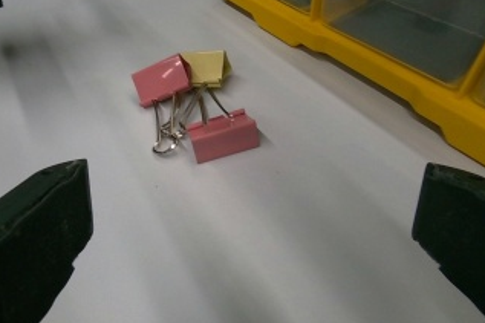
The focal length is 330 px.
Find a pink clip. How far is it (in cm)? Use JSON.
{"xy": [224, 137], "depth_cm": 20.7}
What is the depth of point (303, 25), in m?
0.26
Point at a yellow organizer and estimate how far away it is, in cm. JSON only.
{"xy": [415, 20], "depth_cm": 19.6}
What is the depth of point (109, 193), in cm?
20.7
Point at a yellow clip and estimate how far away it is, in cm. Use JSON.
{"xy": [208, 63], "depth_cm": 25.1}
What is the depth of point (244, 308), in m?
0.15
